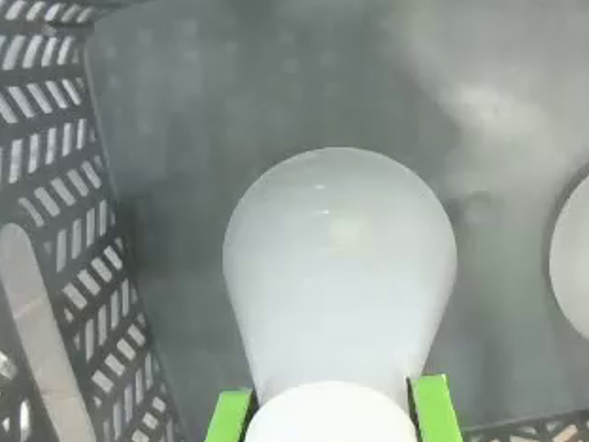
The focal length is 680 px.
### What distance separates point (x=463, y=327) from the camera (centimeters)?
Maybe 27.2 cm.

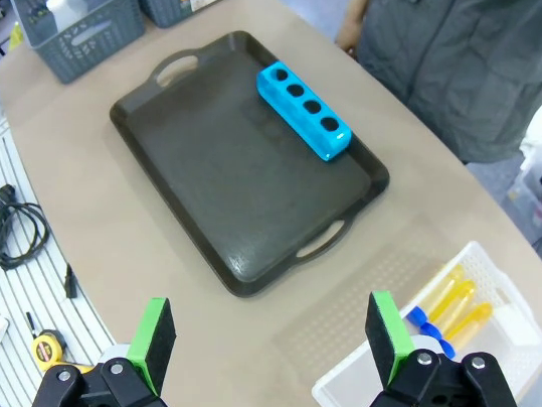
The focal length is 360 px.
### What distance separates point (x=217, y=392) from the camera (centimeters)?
Maybe 44.2 cm.

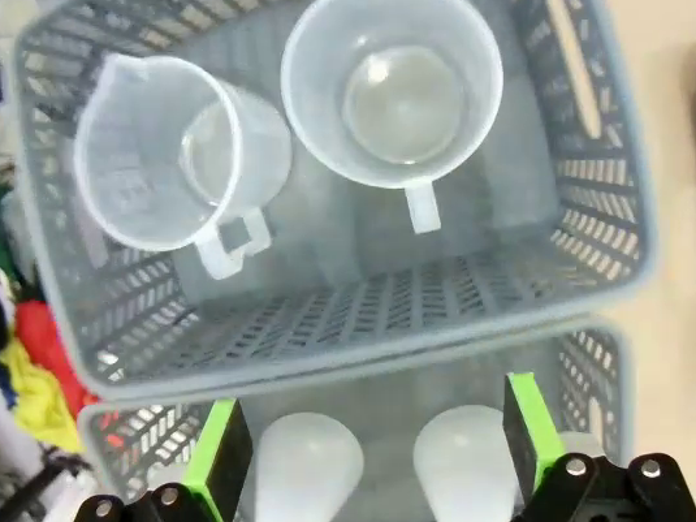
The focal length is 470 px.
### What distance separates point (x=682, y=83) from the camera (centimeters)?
Maybe 26.8 cm.

